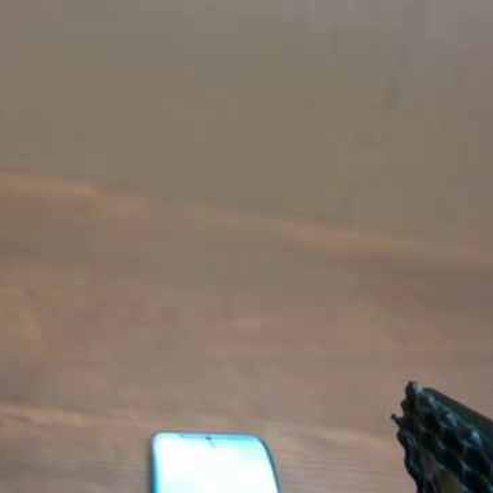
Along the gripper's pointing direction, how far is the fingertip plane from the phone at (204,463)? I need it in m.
0.115 m
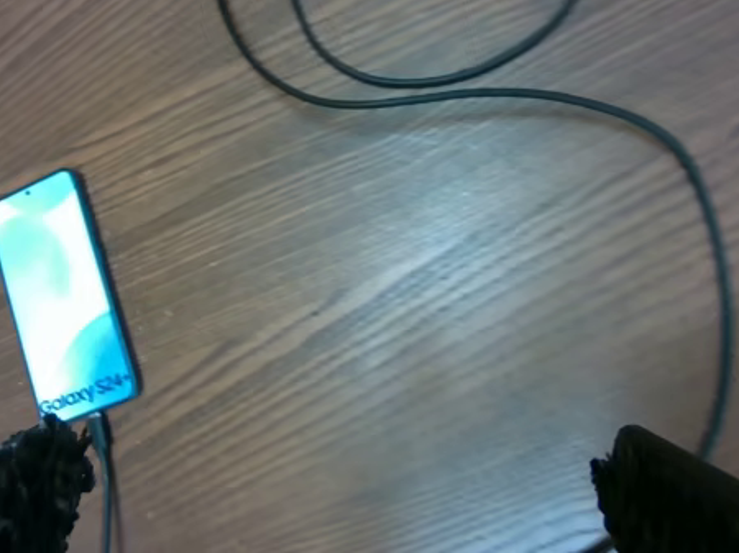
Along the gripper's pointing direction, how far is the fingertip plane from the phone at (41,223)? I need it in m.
0.255 m
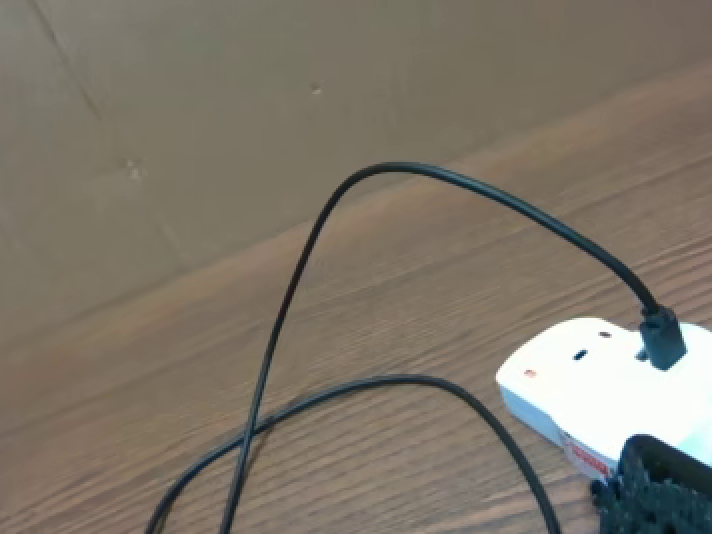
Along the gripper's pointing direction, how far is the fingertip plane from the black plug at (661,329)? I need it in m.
0.128 m
